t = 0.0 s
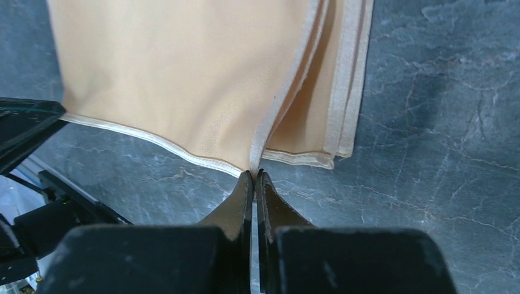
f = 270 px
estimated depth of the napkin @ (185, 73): 0.190 m
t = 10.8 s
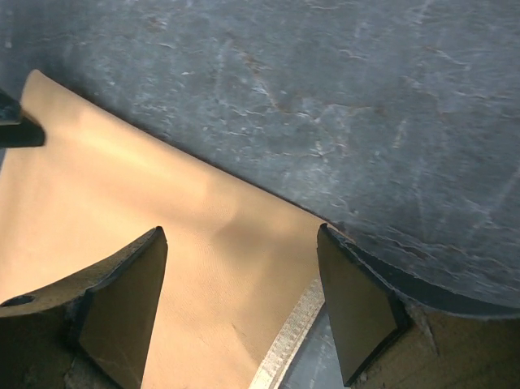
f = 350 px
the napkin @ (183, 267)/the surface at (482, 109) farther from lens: the napkin @ (183, 267)
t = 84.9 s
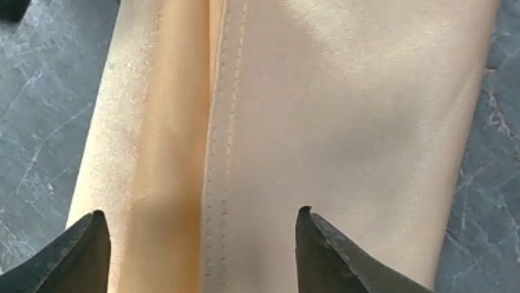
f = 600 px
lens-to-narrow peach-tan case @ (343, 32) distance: 0.165 m
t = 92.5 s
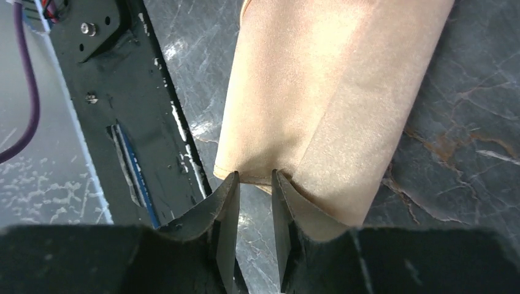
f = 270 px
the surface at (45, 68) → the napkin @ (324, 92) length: 0.280 m
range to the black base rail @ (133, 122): 0.210 m
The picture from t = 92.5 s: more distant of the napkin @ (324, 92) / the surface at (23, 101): the surface at (23, 101)
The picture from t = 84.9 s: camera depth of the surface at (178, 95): 0.164 m
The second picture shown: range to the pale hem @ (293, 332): 0.163 m
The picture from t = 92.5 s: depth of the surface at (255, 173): 0.153 m
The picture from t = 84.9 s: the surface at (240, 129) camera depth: 0.165 m
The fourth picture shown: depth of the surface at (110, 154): 0.227 m
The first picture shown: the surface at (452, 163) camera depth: 0.122 m
